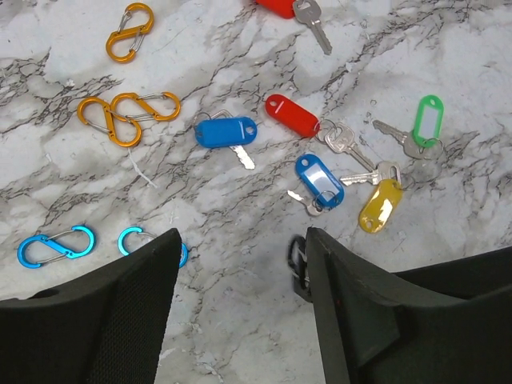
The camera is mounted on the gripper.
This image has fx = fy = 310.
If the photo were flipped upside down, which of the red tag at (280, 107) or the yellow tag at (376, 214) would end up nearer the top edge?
the yellow tag

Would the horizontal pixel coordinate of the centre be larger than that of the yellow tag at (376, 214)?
no

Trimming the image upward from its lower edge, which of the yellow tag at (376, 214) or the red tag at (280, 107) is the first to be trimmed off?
the yellow tag

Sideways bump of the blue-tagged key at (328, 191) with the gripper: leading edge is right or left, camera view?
right

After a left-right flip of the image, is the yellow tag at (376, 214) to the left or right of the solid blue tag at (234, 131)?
left

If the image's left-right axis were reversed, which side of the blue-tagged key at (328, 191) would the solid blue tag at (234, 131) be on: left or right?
right

